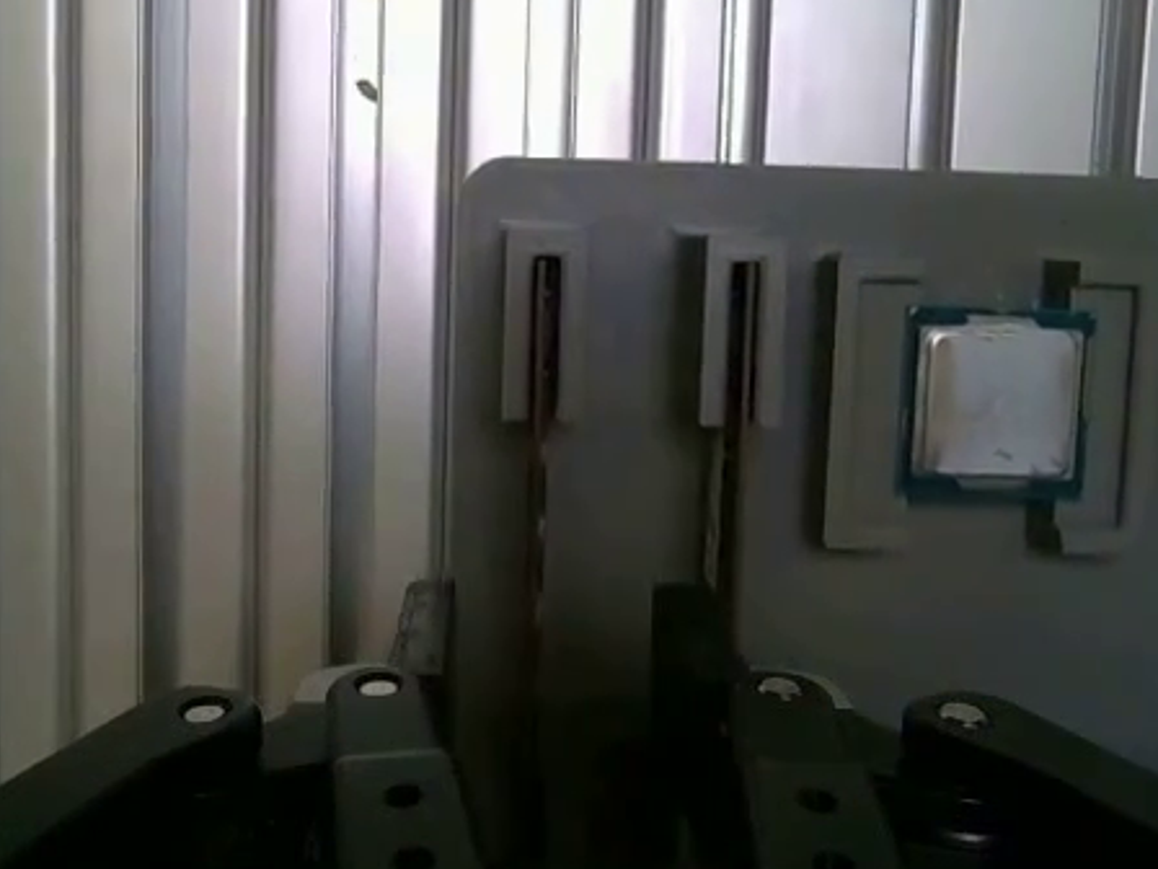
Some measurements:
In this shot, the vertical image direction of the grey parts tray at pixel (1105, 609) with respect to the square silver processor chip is down.
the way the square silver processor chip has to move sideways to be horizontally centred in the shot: left.
